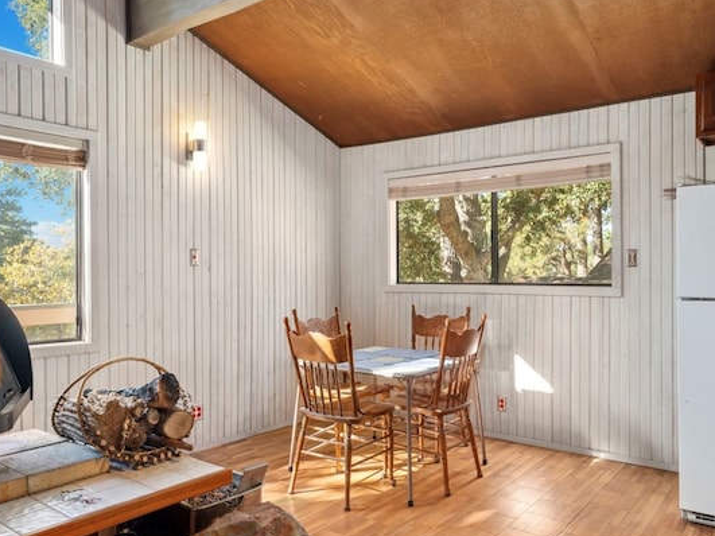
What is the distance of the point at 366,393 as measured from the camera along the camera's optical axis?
3.73 meters

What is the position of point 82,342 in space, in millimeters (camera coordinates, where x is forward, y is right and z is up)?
(3490, -1689, -459)

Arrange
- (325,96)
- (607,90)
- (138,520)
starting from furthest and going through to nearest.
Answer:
(325,96) > (607,90) > (138,520)

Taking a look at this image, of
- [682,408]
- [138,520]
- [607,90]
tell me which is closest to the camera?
[138,520]

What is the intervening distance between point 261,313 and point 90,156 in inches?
69.6

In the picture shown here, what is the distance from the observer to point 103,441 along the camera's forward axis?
2039 mm

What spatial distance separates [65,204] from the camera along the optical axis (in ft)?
11.5

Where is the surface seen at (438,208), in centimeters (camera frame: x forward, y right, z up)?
(496, 69, 51)

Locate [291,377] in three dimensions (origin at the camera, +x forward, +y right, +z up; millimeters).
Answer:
(4917, -567, -941)

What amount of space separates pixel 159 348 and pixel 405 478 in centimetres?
186

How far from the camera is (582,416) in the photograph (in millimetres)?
4085

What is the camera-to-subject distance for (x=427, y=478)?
3.61m

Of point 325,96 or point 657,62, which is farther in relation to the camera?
point 325,96

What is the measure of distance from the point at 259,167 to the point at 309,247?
86 cm

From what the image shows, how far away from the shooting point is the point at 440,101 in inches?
172

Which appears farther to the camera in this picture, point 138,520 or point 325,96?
point 325,96

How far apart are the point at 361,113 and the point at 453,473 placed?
9.42ft

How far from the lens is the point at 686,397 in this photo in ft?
9.92

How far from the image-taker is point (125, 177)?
3.75m

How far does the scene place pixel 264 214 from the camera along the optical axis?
468 centimetres

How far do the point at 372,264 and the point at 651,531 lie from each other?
298cm

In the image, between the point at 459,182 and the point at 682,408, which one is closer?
the point at 682,408

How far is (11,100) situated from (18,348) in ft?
5.83
